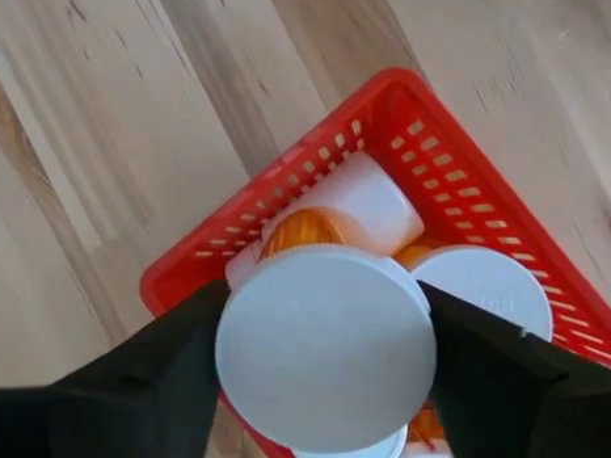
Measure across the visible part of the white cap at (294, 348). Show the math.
Actual size ≈ 4.1 cm
Opposite edges: (215, 348), (434, 348)
Size in pixels = 434 − 215 = 219 px
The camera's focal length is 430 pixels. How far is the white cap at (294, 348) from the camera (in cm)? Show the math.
Depth = focal length × actual size ÷ size in pixels = 430 × 4.1 ÷ 219 = 8.1 cm
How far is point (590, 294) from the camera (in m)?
0.125
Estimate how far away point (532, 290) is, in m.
0.116
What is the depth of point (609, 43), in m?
0.172
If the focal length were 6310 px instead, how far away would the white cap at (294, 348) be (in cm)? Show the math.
Depth = focal length × actual size ÷ size in pixels = 6310 × 4.1 ÷ 219 = 118.1 cm
